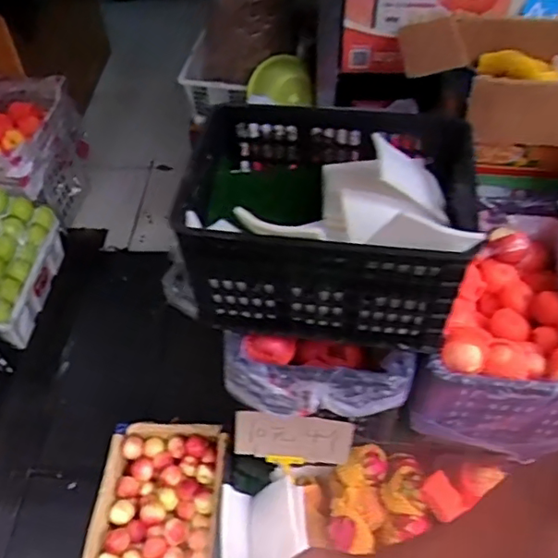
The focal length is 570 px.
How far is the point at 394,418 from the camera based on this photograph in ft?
3.917

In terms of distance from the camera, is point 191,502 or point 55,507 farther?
point 55,507

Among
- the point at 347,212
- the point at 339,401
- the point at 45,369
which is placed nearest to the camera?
the point at 347,212

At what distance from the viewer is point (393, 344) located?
1.104 m

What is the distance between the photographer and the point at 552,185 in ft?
4.542

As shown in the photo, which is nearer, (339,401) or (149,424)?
(339,401)

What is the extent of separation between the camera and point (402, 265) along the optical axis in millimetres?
933

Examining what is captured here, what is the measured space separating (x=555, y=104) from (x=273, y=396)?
2.832 feet

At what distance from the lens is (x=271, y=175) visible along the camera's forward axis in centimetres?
121.5

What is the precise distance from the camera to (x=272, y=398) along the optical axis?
112.6cm

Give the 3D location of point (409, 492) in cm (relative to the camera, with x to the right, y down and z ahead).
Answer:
(28.5, 46.7, 125.4)

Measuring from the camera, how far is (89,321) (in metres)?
1.966

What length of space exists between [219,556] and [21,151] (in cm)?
143.6

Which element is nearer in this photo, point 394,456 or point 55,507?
point 394,456

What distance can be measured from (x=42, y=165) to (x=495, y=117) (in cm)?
154.3

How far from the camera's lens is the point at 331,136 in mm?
1154

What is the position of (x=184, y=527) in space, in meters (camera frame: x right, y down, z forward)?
(-0.219, 0.573, 1.327)

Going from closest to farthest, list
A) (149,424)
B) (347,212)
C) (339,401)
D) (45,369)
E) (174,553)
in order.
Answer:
(347,212) → (339,401) → (174,553) → (149,424) → (45,369)

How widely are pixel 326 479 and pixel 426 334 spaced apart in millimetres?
492

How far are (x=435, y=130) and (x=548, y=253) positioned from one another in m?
0.453

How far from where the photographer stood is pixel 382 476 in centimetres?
131.3

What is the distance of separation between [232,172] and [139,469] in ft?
2.515

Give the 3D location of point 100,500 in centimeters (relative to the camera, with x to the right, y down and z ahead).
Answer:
(-42.8, 53.0, 137.4)
